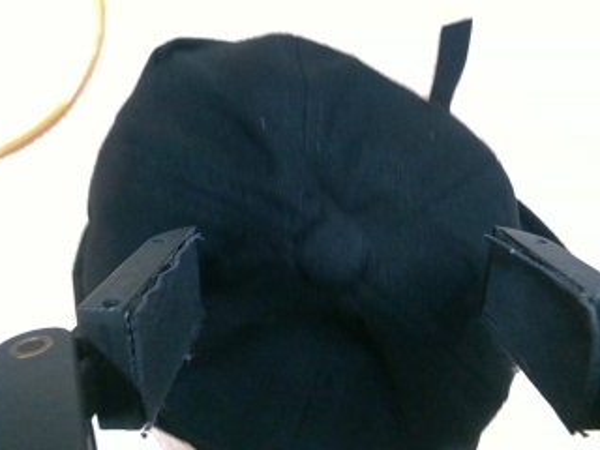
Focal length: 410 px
Of the spot at (314, 225) and the spot at (518, 396), the one farther from the camera is the spot at (518, 396).
Depth comparison of the spot at (79, 126) and the spot at (227, 269): the farther is the spot at (79, 126).
Looking at the spot at (514, 169) and the spot at (190, 150), the one further back is the spot at (514, 169).
Looking through the camera, the spot at (21, 282) is about 19.6cm away.
